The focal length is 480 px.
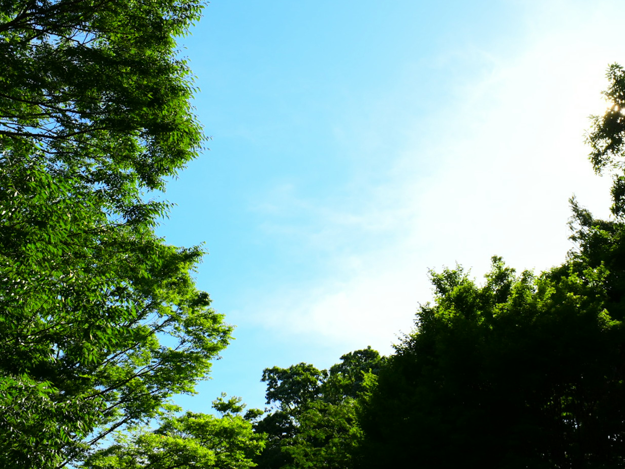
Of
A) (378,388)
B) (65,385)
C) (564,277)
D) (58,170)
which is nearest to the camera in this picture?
(58,170)

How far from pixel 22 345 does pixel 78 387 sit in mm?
4314

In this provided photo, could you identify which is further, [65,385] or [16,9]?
[65,385]

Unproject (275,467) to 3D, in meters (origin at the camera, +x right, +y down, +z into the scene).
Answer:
(-2.03, 13.48, 29.24)

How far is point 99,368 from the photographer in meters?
13.0

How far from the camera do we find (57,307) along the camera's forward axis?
26.6 feet

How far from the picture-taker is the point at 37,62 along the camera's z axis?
813 cm

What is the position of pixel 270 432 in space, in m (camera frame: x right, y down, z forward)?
(-2.63, 12.90, 32.85)

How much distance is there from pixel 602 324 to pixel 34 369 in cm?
1243

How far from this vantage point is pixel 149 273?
1293cm

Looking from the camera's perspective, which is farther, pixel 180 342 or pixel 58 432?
pixel 180 342

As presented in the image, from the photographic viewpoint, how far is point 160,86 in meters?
8.86

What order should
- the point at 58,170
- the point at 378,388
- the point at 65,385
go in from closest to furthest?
the point at 58,170 < the point at 65,385 < the point at 378,388

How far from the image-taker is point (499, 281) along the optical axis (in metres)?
17.6

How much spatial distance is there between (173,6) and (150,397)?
33.0 feet

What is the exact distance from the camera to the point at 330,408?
72.6 ft

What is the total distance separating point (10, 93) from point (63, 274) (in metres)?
3.17

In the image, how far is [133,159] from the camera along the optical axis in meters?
9.17

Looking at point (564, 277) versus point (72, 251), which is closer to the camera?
point (72, 251)

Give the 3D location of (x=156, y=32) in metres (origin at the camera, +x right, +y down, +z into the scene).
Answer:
(-2.80, -3.66, 8.68)

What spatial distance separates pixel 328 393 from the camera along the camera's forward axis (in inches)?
1162

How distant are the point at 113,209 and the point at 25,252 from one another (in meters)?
2.51

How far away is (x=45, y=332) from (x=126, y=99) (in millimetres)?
4005
